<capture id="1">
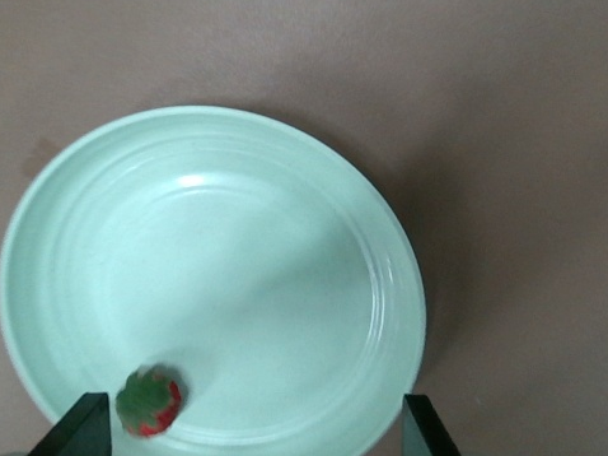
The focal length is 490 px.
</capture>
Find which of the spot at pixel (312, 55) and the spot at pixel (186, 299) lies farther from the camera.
The spot at pixel (186, 299).
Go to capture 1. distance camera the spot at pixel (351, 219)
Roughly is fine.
Approximately 22 cm.
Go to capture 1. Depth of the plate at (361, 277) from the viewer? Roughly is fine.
Approximately 24 cm.
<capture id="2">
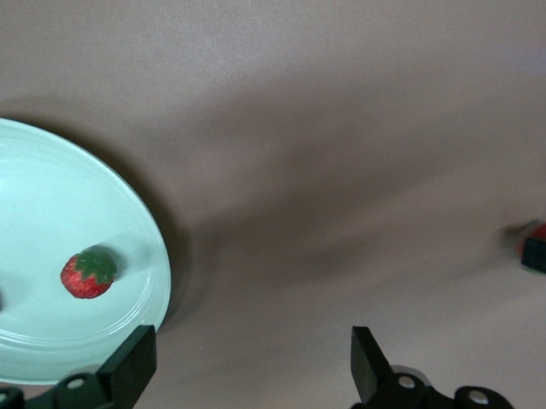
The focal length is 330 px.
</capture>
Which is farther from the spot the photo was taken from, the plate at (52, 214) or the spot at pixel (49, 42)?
The plate at (52, 214).
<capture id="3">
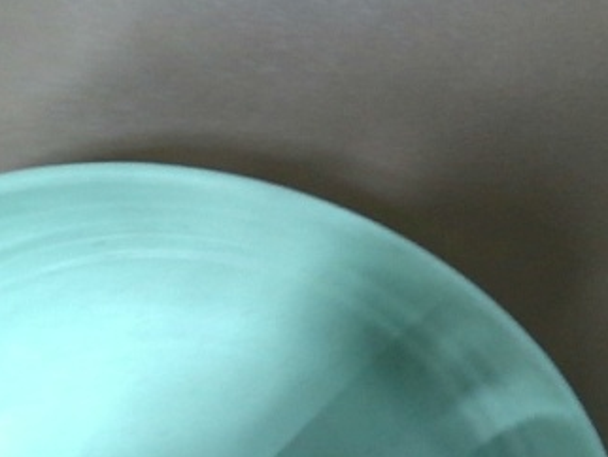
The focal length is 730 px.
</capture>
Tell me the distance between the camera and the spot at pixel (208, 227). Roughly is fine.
Approximately 14 cm.
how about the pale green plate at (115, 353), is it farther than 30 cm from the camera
Nope.
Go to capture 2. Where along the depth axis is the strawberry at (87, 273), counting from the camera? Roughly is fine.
Approximately 22 cm.
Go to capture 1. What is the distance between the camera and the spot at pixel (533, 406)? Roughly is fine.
Approximately 26 cm.
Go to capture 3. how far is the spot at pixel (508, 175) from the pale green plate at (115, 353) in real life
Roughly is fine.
Approximately 9 cm.
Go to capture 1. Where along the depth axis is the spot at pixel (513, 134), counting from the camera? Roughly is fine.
Approximately 22 cm.
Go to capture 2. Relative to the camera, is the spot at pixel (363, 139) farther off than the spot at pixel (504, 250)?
Nope.
